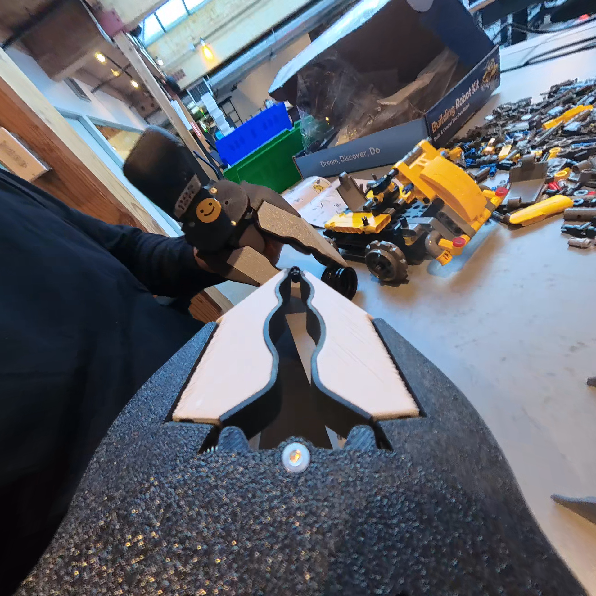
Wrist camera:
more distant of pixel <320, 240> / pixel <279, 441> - pixel <320, 240>
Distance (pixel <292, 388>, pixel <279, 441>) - 37mm
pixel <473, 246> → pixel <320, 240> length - 126mm
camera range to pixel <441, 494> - 47mm
